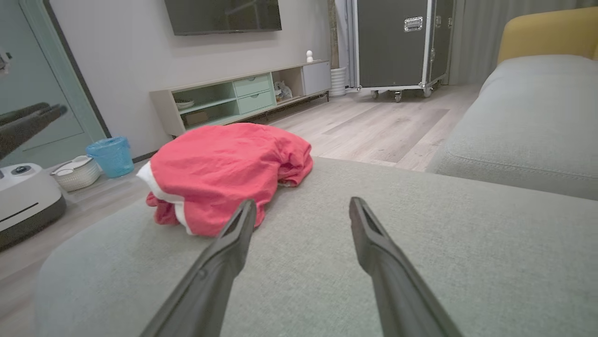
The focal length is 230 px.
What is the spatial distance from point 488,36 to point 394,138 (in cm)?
222.1

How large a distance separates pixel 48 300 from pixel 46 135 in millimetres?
3064

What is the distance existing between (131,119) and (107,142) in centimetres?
25.0

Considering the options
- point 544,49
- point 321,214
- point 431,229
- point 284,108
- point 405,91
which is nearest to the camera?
point 431,229

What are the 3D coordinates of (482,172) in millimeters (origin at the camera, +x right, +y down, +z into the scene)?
(362, -30, 449)

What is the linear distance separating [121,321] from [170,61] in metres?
2.224

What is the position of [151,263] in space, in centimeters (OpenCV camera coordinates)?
(-17.3, 8.8, 26.5)

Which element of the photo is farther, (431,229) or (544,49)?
(544,49)

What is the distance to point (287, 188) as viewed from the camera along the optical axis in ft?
1.166

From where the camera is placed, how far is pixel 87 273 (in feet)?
0.922

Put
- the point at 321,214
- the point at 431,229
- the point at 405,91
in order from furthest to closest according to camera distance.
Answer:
the point at 405,91, the point at 321,214, the point at 431,229

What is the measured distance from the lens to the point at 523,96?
67.8 centimetres

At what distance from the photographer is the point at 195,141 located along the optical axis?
38.4cm

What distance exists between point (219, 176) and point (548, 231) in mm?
359

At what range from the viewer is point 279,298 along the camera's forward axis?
0.639 ft

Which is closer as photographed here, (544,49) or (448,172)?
(448,172)

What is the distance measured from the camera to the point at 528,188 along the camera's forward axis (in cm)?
40.4

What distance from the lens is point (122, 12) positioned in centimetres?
156.9

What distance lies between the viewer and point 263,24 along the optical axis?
2.306m

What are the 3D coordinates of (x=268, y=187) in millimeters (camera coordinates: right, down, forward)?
(-41, 1, 310)

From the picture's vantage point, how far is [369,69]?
7.852ft

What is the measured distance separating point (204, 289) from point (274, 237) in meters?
0.199
